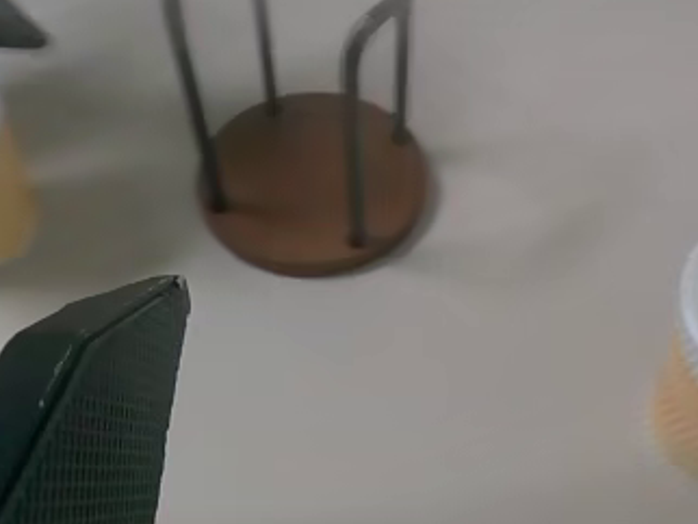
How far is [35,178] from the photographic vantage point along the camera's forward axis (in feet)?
1.298

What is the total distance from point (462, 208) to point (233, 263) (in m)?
0.104

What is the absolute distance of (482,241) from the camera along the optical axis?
1.222 feet

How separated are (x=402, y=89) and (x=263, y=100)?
2.64 inches

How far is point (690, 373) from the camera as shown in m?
0.263

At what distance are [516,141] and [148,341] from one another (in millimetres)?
338

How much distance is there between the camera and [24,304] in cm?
35.8

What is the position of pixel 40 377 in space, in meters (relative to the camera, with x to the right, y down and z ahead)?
(-0.025, 0.009, 0.072)

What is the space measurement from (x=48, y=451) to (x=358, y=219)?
0.301 metres

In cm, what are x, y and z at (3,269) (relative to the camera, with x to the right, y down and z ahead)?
(-14.5, 0.3, 36.9)

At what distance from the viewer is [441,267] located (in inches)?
14.37

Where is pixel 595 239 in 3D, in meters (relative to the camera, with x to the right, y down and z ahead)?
(0.109, -0.010, 0.372)

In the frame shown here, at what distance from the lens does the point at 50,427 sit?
68 mm

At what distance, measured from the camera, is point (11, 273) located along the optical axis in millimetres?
368

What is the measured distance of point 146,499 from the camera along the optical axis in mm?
88

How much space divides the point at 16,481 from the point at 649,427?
29.5 cm

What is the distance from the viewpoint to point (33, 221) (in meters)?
0.381

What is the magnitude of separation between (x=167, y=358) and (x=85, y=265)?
0.286 m
